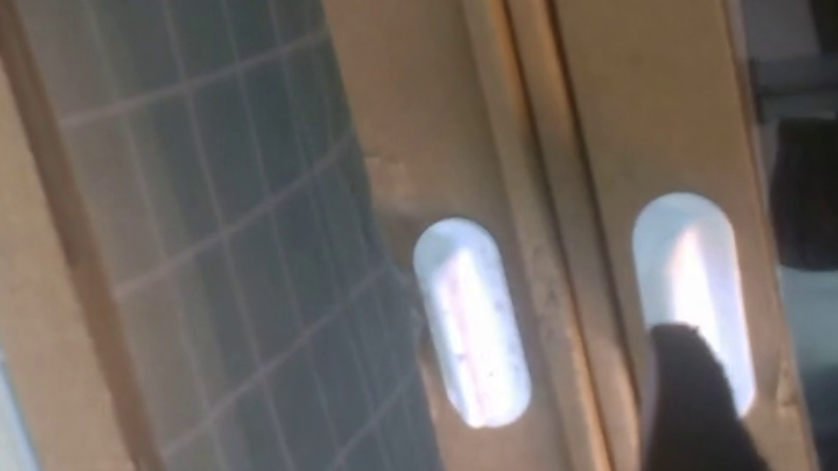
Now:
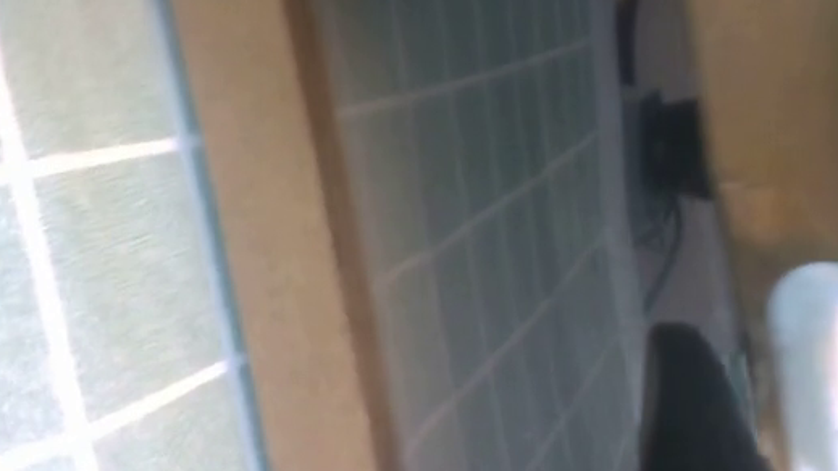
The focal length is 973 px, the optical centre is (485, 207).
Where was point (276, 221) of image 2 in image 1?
[8, 225]
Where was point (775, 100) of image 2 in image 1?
[395, 86]
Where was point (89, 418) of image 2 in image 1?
out of view
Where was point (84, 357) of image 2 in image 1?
out of view
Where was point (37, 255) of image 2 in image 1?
out of view
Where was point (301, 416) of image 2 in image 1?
[53, 400]
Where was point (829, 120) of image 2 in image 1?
[436, 100]
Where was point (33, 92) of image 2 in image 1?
out of view
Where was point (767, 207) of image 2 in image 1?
[402, 176]
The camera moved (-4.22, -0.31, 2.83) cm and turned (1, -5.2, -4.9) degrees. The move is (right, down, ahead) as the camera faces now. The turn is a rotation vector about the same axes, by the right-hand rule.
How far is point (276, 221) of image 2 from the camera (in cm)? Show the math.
In image 1: (8, 225)
Lens distortion: small
Without the rotation = (8, 225) rotated by (-1, 5.2, 4.9) degrees = (112, 205)
Disparity in x = 112 - 276 = -164 px
Pixels from centre = 112 - 485 = -373 px
Depth = (focal length × move right - pixels from centre × move ahead) / disparity = (973 × (-4.22) - (-373) × 2.83) / (-164) = (-4106.06 - (-1055.59)) / (-164) = -3050.47 / (-164) = 18.6 cm
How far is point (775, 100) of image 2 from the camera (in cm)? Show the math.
In image 1: (395, 86)
Lens distortion: small
Without the rotation = (395, 86) rotated by (-1, 5.2, 4.9) degrees = (493, 100)
Disparity in x = 493 - 775 = -282 px
Pixels from centre = 493 - 485 = 8 px
Depth = (focal length × move right - pixels from centre × move ahead) / disparity = (973 × (-4.22) - 8 × 2.83) / (-282) = (-4106.06 - 22.64) / (-282) = -4128.7 / (-282) = 14.6 cm
